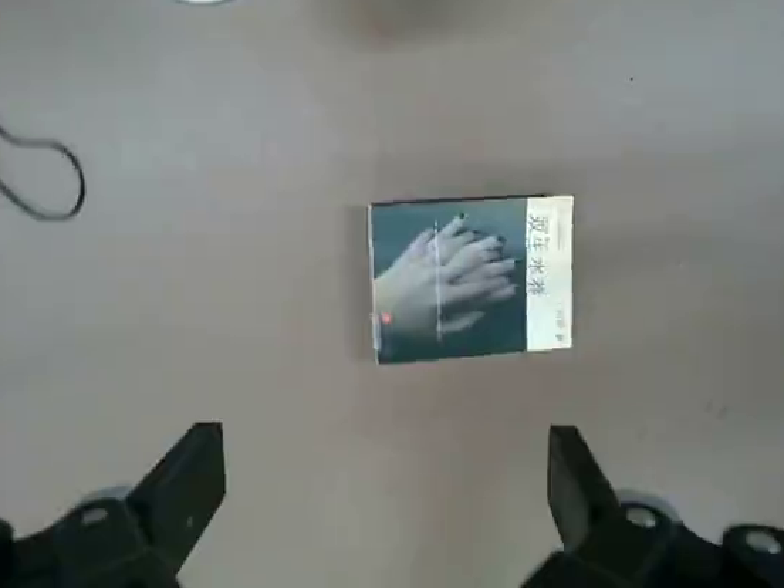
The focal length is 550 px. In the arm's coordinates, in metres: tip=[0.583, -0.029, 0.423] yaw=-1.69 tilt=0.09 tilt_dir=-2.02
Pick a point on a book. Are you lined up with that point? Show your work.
Book: pixel (472, 279)
Where the gripper would land: (382, 245)
Error right in the picture ≈ 0.090 m
Error up in the picture ≈ -0.038 m
Picture right, in the arm's axes = (cos(yaw), sin(yaw)) = (cos(-1.69), sin(-1.69)) = (-0.119, -0.993)
Picture up, in the arm's axes = (-sin(yaw), cos(yaw)) = (0.993, -0.119)
Move = error right · picture right + error up · picture up = 0.090 · (-0.119, -0.993) + (-0.038) · (0.993, -0.119) = (-0.048, -0.085) m
New position = tip + move = (0.583, -0.029) + (-0.048, -0.085) = (0.535, -0.114) m
Distance to move = √((-0.048)² + (-0.085)²) = 0.098 m
Lined up (within 0.02 m)? 0.098 ≥ 0.02, so no
